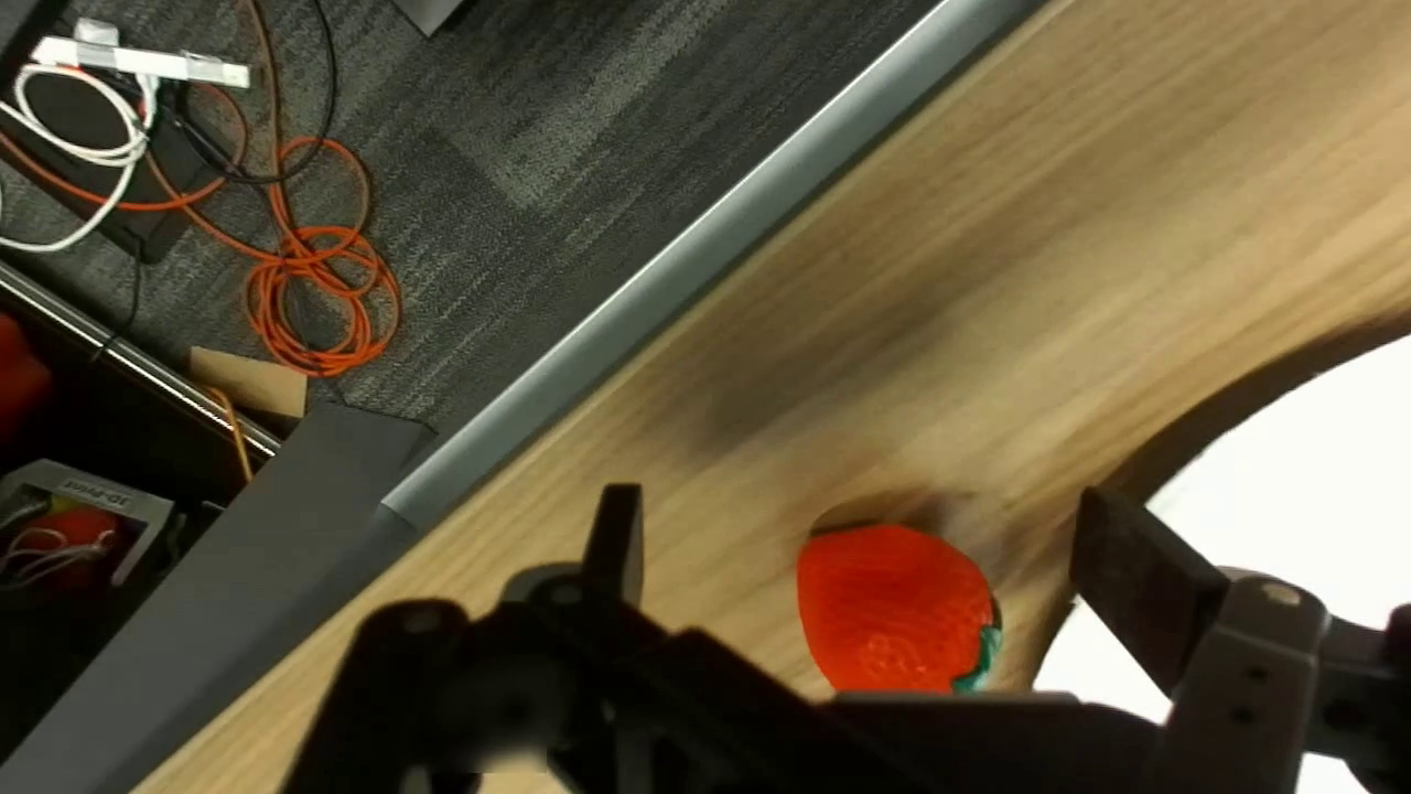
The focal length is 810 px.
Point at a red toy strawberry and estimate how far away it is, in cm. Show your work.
Location: (892, 607)
Edges: (798, 608), (999, 608)
Size in the image = 999 - 798 = 201 px
Physical size ≈ 4.6 cm
Depth = focal length × physical size / size in the image = 810 × 4.6 / 201 = 18.5 cm
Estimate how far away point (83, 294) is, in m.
1.262
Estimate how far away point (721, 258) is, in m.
0.189
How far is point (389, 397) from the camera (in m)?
1.352
